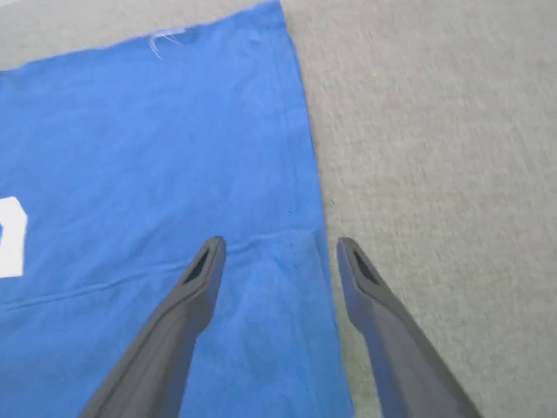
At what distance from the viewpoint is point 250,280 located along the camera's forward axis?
152mm

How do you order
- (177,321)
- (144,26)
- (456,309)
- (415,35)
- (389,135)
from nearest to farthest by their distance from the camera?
(177,321)
(456,309)
(389,135)
(415,35)
(144,26)

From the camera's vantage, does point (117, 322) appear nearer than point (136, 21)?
Yes

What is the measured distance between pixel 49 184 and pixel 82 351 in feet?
0.349

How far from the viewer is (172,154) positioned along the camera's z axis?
7.11 inches

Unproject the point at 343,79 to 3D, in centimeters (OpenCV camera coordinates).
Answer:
(4.3, -8.5, 18.7)

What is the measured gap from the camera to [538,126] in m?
0.163

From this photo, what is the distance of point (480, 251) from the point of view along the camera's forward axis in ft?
0.474

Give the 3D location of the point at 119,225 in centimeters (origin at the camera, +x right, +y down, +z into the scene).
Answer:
(-9.4, 1.0, 16.8)

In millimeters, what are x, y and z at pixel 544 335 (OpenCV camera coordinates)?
(129, 61, 132)

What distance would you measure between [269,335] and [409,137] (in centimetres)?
13.6

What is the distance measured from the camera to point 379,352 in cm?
7.2

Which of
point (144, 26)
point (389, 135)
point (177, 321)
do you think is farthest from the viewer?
point (144, 26)

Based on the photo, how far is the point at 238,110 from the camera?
18.6 cm

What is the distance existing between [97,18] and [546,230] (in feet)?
1.259

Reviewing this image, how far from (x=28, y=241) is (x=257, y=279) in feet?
0.466

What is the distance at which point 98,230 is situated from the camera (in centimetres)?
16.8

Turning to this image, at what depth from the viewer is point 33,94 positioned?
21.5 centimetres

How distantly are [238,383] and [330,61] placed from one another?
0.202m

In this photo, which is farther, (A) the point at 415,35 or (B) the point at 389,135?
(A) the point at 415,35

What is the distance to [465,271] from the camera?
0.469 feet

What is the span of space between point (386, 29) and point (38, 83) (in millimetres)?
269

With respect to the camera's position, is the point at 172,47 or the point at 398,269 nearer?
the point at 398,269
